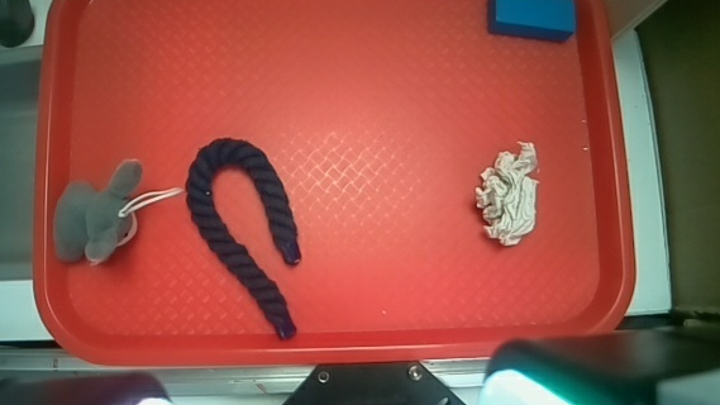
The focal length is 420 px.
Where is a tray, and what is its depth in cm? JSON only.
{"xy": [329, 336], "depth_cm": 27.9}
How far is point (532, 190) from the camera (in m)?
0.27
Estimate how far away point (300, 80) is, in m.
0.29
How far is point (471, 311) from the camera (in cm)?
28.4
